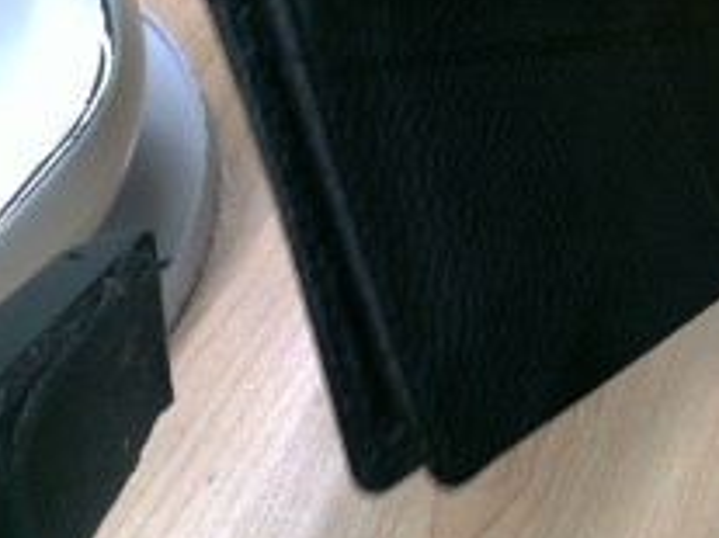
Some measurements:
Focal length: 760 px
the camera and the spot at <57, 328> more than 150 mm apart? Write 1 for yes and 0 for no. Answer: 0
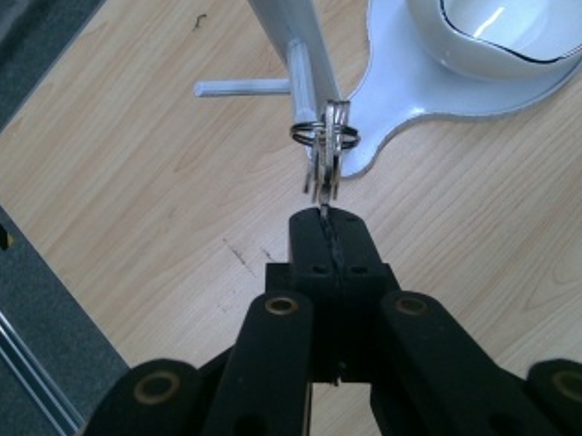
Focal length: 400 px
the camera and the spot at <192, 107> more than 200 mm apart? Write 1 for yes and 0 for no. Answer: 1
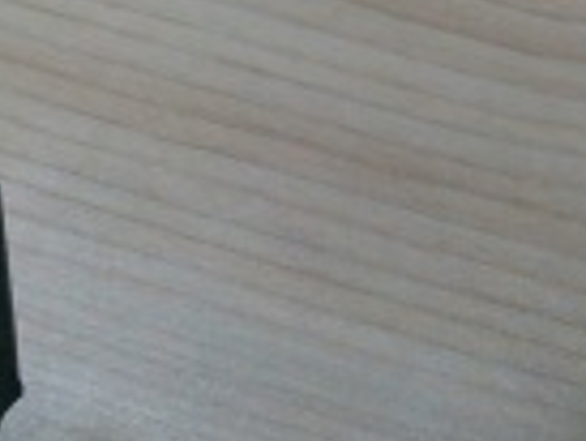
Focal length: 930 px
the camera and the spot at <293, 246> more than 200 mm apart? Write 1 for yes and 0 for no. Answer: 0
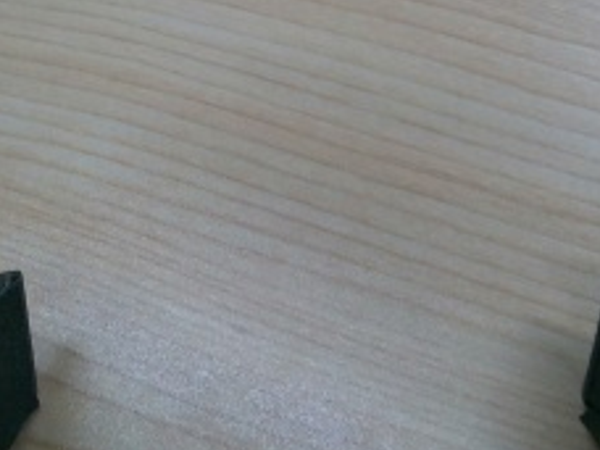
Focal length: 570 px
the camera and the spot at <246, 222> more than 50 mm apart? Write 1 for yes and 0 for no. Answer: 1
